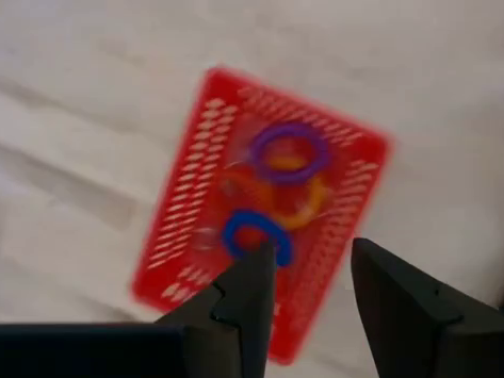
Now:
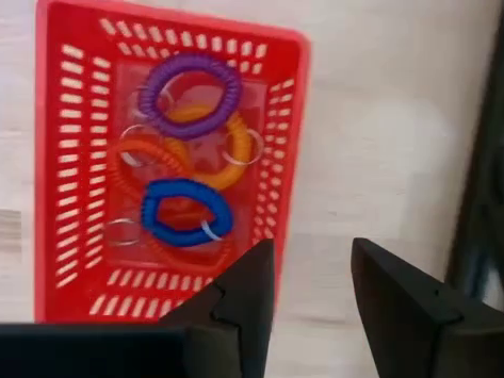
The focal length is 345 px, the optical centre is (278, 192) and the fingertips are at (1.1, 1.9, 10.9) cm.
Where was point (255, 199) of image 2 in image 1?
[316, 246]
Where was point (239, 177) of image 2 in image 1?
[307, 223]
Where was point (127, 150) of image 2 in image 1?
[228, 177]
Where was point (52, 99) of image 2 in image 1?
[192, 137]
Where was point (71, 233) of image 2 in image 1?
[170, 230]
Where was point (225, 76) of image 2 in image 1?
[320, 146]
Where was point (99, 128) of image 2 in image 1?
[214, 158]
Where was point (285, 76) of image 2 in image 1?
[367, 158]
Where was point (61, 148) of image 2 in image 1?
[184, 170]
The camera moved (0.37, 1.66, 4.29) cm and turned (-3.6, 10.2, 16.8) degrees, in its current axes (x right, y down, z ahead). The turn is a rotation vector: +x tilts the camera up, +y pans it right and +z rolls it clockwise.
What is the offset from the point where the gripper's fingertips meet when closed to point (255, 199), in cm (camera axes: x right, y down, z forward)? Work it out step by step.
In image 1: (316, 246)
Lens distortion: small
With the camera's turn undone = (316, 246) rotated by (3.6, -10.2, -16.8) degrees = (266, 220)
Disparity in y = 220 − 199 = 21 px
Pixels from centre = 220 − 192 = 28 px
Depth = (focal length × move down − pixels from centre × move ahead) ÷ disparity = (345 × 1.66 − 28 × 4.29) ÷ 21 = (572.7 − 120.12) ÷ 21 = 452.58 ÷ 21 = 21.6 cm
Right of the camera = (x − centre x) × depth ÷ focal length = (255 − 278) × 21.6 ÷ 345 = -1.4 cm
Down from the camera = (y − centre y) × depth ÷ focal length = (199 − 192) × 21.6 ÷ 345 = 0.4 cm
Offset = (right, down, depth) − fingertips = (-1.4, 0.4, 21.6) − (1.1, 1.9, 10.9) = (-2.5, -1.5, 10.7) cm
Between the fingers? no
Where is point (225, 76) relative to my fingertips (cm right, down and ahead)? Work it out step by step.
In image 1: (320, 146)
Lens distortion: small
With the camera's turn undone = (320, 146) rotated by (3.6, -10.2, -16.8) degrees = (241, 123)
Disparity in y = 123 − 76 = 47 px
Pixels from centre = 123 − 192 = -69 px
Depth = (focal length × move down − pixels from centre × move ahead) ÷ disparity = (345 × 1.66 − (-69) × 4.29) ÷ 47 = (572.7 − (-296.01)) ÷ 47 = 868.71 ÷ 47 = 18.5 cm
Right of the camera = (x − centre x) × depth ÷ focal length = (225 − 278) × 18.5 ÷ 345 = -2.8 cm
Down from the camera = (y − centre y) × depth ÷ focal length = (76 − 192) × 18.5 ÷ 345 = -6.2 cm
Offset = (right, down, depth) − fingertips = (-2.8, -6.2, 18.5) − (1.1, 1.9, 10.9) = (-3.9, -8.1, 7.6) cm
Between the fingers? no
